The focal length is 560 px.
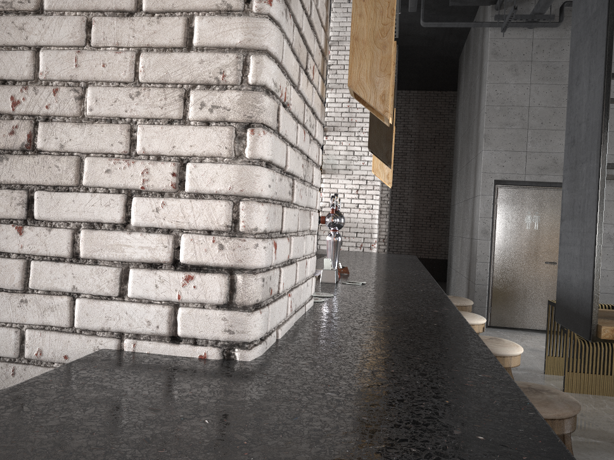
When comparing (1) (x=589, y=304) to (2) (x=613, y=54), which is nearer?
(1) (x=589, y=304)

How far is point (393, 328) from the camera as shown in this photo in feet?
4.84

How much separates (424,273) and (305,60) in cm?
216

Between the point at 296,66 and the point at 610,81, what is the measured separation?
11.1ft

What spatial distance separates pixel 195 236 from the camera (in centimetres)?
105

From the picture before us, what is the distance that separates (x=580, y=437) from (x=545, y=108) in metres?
5.15

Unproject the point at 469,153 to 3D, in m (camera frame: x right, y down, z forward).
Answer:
(2.69, -1.27, 9.28)

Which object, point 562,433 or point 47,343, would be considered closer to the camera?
point 47,343

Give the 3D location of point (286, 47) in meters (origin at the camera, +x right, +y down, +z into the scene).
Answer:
(-0.04, -0.38, 1.17)

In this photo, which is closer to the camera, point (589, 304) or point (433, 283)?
point (433, 283)

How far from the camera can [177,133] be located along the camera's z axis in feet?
3.48

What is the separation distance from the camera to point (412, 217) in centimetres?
1477

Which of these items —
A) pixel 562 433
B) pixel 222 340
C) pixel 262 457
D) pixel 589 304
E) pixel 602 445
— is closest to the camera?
pixel 262 457

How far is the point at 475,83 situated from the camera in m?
8.97

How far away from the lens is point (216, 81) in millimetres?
1052

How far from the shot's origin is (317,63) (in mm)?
1623

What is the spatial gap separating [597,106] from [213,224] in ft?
12.3

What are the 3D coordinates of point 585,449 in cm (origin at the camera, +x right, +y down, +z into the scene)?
(177, 140, 358)

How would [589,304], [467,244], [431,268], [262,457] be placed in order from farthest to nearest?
[431,268], [467,244], [589,304], [262,457]

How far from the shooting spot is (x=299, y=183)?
141cm

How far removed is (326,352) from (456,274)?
9.40 metres

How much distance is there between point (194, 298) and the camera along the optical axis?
3.46 feet

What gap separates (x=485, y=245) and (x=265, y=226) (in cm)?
719
